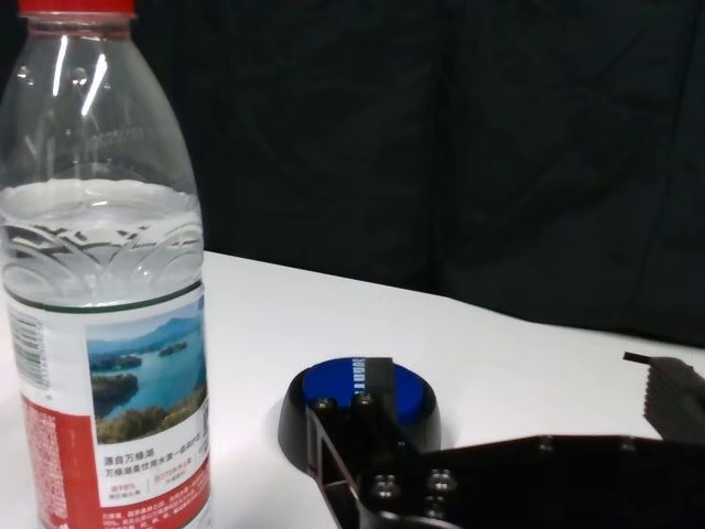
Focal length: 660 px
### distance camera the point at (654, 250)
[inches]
19.3 in.

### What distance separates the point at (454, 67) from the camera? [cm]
51.9 cm.

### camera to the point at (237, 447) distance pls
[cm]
35.1 cm.

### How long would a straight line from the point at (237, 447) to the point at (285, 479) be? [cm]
3.7 cm.

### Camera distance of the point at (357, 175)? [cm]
57.5 cm.

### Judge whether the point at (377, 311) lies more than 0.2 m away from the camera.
Yes.

